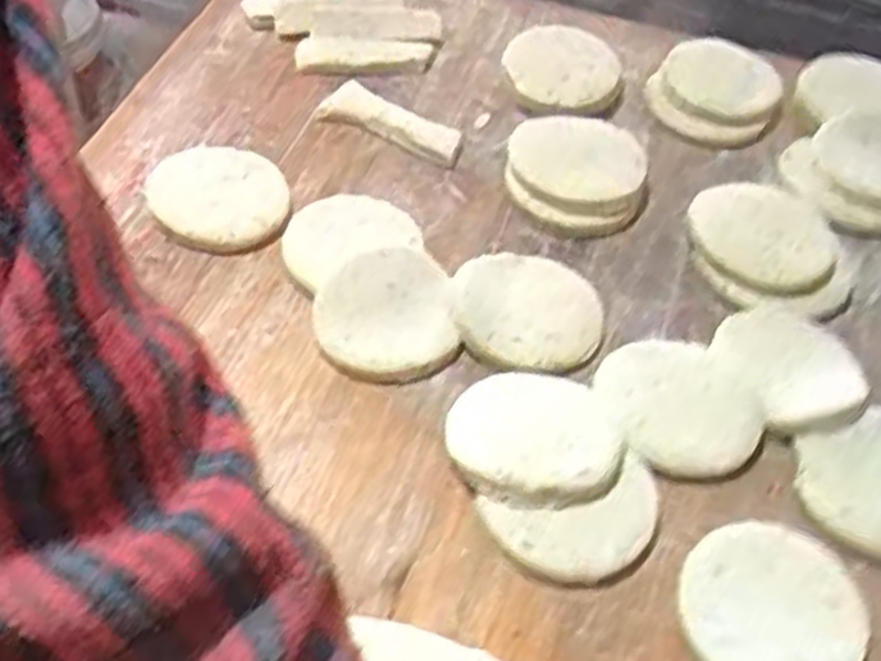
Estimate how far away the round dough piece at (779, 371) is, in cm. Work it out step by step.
Edges: (749, 309), (838, 424)
True size ≈ 7.2 cm
Size in the image = √((838 − 749)² + (424 − 309)²) = 145 px
Focal length ≈ 940 px
Depth = focal length × true size / size in the image = 940 × 7.2 / 145 = 46.7 cm
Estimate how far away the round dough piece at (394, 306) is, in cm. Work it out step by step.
Edges: (311, 316), (453, 316)
True size ≈ 7.3 cm
Size in the image = 453 − 311 = 142 px
Depth = focal length × true size / size in the image = 940 × 7.3 / 142 = 48.3 cm
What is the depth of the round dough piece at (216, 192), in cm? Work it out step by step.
Edges: (144, 199), (290, 199)
True size ≈ 8.4 cm
Size in the image = 290 − 144 = 146 px
Depth = focal length × true size / size in the image = 940 × 8.4 / 146 = 54.1 cm
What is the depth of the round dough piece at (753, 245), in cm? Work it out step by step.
Edges: (691, 201), (832, 272)
True size ≈ 8.7 cm
Size in the image = √((832 − 691)² + (272 − 201)²) = 158 px
Depth = focal length × true size / size in the image = 940 × 8.7 / 158 = 51.8 cm
